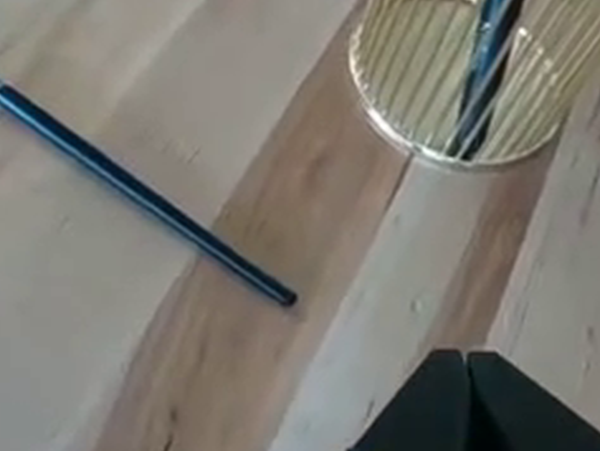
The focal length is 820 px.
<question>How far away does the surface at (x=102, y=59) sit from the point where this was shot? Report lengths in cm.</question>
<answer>27 cm.</answer>
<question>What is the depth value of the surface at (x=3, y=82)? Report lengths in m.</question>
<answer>0.26 m.</answer>
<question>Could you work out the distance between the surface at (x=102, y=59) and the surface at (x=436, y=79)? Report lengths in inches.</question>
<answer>4 in.</answer>
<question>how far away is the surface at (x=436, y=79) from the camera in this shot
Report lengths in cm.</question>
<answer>29 cm.</answer>
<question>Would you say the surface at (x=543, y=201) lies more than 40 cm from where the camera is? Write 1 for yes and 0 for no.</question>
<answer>0</answer>
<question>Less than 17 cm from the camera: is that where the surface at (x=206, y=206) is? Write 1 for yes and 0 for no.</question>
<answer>0</answer>
